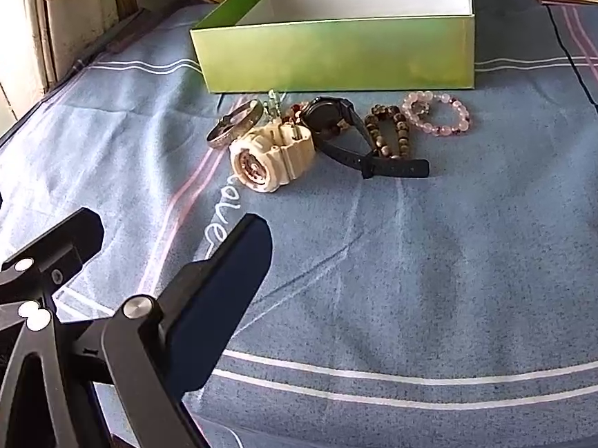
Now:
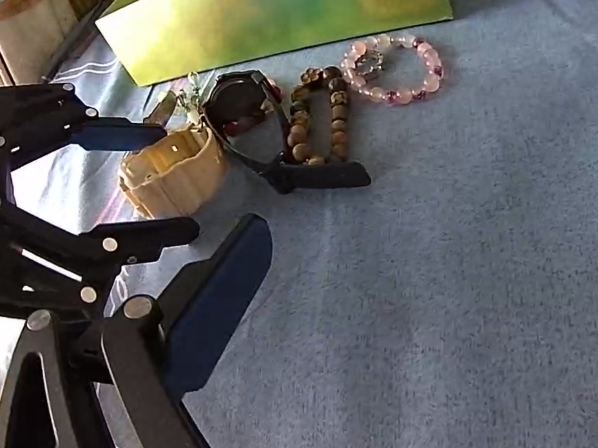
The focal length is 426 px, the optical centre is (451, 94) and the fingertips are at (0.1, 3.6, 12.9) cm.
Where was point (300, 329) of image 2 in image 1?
[388, 251]
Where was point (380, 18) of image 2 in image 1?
[421, 81]
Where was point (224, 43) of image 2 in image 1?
[293, 75]
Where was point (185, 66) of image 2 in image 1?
[255, 85]
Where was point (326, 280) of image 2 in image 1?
[404, 225]
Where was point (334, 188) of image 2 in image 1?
[403, 177]
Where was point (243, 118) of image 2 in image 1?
[326, 129]
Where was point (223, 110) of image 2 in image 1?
[313, 120]
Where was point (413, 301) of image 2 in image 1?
[460, 237]
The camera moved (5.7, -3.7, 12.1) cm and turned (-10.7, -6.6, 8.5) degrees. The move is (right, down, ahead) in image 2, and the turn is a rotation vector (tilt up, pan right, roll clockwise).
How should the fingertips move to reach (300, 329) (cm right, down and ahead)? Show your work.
Match in image 1: (388, 251)
Lens distortion: too large to triangulate
Estimated depth ≈ 13.3 cm
Right of the camera ≈ -5.6 cm
Down from the camera ≈ 8.7 cm
Offset = (right, down, depth) − fingertips = (-5.6, 8.7, 13.3) − (0.1, 3.6, 12.9) = (-5.7, 5.1, 0.4) cm
Would closing now pinch that exact spot? no
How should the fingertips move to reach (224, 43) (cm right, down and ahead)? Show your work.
Match in image 1: (293, 75)
Lens distortion: too large to triangulate
Estimated depth ≈ 26.3 cm
Right of the camera ≈ -15.6 cm
Down from the camera ≈ -3.5 cm
Offset = (right, down, depth) − fingertips = (-15.6, -3.5, 26.3) − (0.1, 3.6, 12.9) = (-15.7, -7.1, 13.4) cm
Would closing now pinch that exact spot? no
